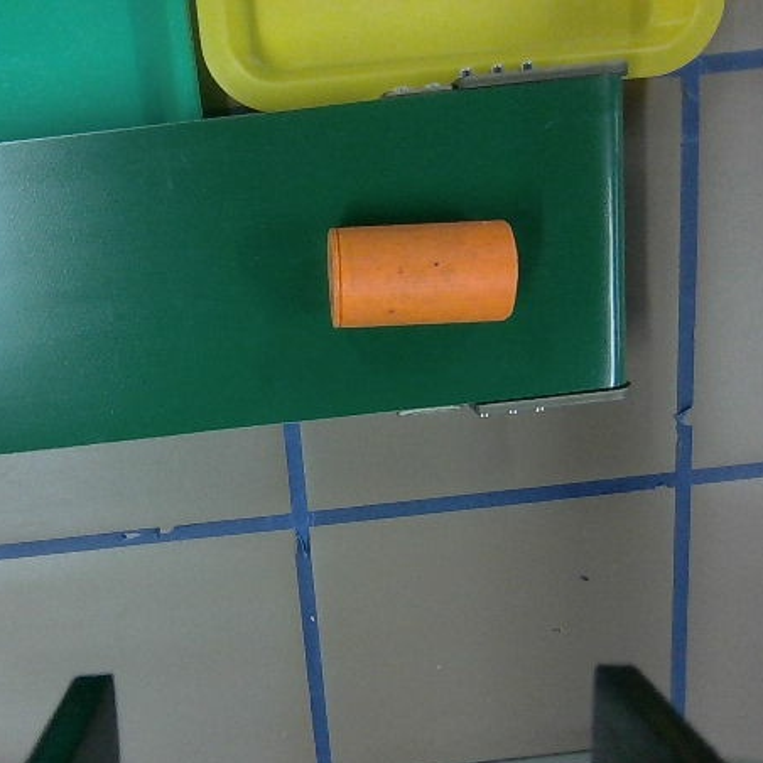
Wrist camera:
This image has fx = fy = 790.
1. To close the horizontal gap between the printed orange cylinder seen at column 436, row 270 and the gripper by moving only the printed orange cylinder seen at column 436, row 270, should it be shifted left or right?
Left
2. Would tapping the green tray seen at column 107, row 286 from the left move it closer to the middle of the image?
Yes
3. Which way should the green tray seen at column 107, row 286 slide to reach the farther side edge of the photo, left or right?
Right
